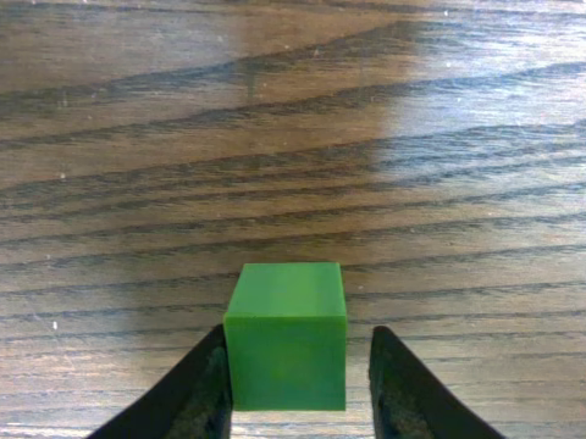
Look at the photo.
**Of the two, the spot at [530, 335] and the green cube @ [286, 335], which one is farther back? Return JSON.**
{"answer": "spot at [530, 335]"}

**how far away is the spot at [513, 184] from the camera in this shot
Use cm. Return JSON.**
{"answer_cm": 9.7}

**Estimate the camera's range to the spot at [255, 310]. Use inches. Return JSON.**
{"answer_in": 3.3}

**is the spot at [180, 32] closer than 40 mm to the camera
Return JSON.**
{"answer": false}

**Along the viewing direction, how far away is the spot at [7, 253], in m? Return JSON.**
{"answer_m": 0.110}

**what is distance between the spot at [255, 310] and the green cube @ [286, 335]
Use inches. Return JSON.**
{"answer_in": 0.3}

